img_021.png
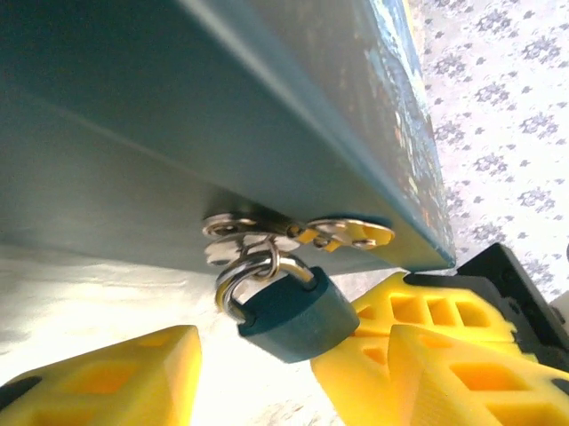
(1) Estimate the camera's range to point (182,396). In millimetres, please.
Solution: 81 mm
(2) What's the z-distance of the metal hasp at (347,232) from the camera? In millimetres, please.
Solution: 77 mm
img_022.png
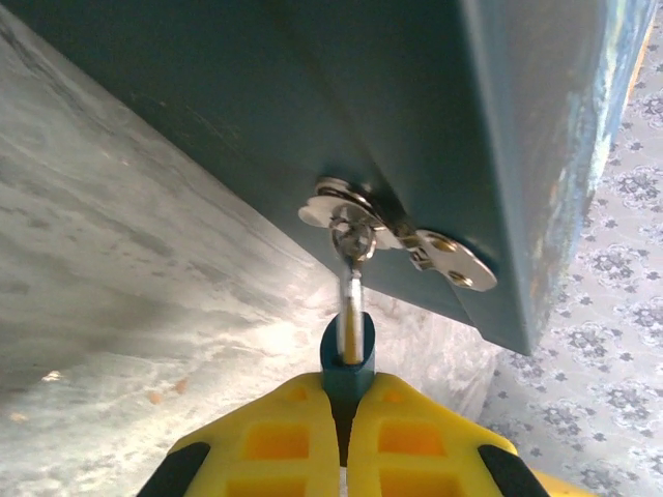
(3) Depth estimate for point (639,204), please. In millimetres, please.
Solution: 566 mm
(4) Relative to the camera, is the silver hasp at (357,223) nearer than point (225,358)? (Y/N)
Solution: Y
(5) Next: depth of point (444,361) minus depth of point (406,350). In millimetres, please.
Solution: 84 mm
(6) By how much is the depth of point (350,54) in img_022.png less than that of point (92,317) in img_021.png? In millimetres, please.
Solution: 77 mm
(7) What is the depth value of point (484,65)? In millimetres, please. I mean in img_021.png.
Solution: 577 mm
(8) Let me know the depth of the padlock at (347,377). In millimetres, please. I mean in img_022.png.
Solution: 77 mm
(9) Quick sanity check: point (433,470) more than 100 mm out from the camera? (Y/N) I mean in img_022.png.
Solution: N
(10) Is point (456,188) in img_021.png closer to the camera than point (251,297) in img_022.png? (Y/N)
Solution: N
